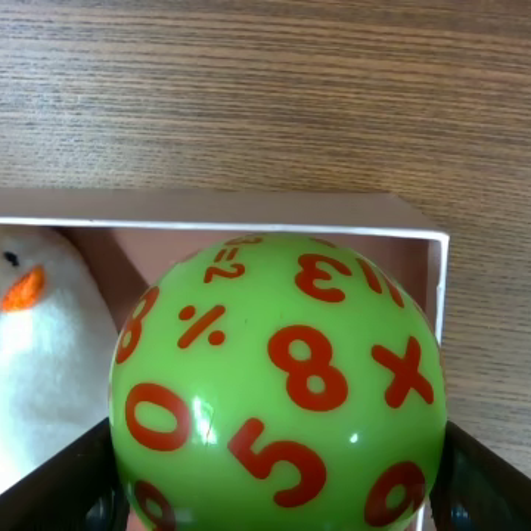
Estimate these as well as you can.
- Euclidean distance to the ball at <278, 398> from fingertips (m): 0.030
